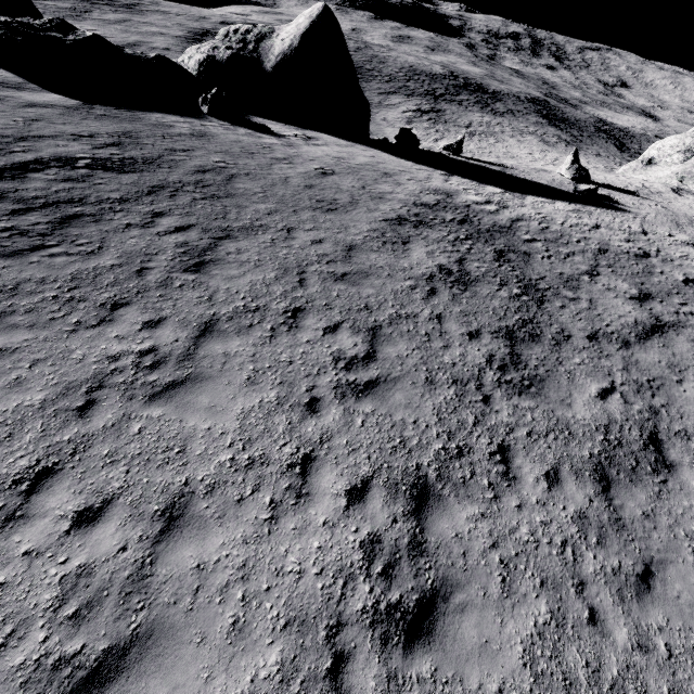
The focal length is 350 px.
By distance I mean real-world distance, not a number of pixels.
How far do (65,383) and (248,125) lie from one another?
18105 mm

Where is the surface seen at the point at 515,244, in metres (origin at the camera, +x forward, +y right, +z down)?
(14.46, 7.03, -4.27)

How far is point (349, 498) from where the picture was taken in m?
6.04

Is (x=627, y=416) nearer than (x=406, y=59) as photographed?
Yes

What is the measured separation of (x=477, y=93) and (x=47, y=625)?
83505 millimetres

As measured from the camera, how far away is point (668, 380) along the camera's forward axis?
32.9 feet

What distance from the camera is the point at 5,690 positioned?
12.7 feet

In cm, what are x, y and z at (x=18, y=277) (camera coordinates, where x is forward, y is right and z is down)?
(803, -759, -162)

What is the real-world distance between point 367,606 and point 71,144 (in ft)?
55.4

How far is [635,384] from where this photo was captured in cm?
962

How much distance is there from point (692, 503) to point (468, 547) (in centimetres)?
535

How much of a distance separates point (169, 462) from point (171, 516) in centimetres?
91

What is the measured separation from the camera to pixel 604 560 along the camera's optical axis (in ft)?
20.0

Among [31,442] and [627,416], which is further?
[627,416]

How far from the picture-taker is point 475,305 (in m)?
10.8

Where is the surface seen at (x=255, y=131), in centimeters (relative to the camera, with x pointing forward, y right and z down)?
(1820, -481, -1129)

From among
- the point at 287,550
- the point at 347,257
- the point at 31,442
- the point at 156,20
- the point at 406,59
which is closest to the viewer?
the point at 287,550

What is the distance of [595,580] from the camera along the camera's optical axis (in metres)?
5.84

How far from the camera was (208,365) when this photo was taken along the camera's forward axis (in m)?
7.41

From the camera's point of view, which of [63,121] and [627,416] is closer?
[627,416]

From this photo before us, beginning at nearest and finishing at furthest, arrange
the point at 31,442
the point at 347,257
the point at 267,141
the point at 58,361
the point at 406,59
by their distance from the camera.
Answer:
the point at 31,442 < the point at 58,361 < the point at 347,257 < the point at 267,141 < the point at 406,59

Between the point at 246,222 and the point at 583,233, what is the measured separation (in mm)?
15711

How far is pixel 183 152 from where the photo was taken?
46.2ft
